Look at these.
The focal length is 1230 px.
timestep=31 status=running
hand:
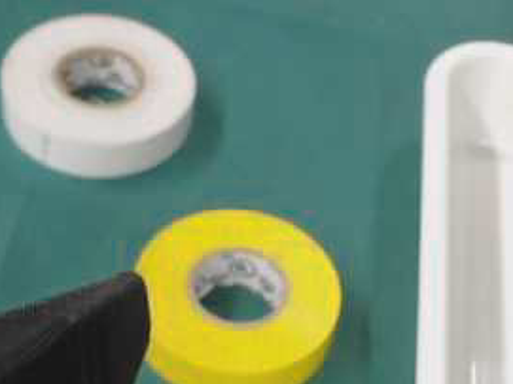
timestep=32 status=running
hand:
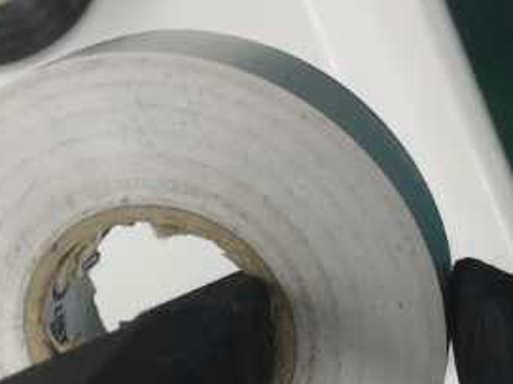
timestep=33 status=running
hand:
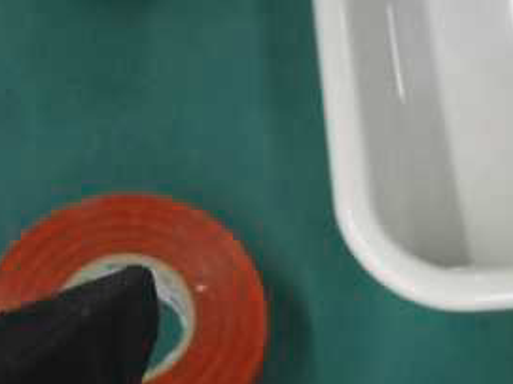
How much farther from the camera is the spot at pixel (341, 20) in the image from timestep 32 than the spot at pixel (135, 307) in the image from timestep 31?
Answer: 198 millimeters.
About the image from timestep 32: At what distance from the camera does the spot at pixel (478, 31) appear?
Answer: About 360 millimeters.
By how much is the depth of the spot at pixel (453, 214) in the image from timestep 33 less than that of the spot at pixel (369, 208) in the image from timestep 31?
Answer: 138 millimeters.
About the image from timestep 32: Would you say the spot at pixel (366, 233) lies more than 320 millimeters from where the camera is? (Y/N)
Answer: N.
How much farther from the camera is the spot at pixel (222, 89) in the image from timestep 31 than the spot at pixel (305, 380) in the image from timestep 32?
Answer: 380 millimeters.
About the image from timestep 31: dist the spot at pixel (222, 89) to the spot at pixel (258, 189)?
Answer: About 57 millimeters.
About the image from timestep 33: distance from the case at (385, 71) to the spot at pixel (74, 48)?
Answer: About 95 millimeters.
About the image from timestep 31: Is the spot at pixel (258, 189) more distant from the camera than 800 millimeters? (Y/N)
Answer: N.
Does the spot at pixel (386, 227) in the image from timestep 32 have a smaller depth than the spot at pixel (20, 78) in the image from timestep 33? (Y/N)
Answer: Y.
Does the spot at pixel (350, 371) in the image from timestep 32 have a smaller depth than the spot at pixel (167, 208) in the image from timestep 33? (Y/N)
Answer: Y.
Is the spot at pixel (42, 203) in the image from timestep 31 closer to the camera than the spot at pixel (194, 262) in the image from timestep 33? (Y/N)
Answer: N.
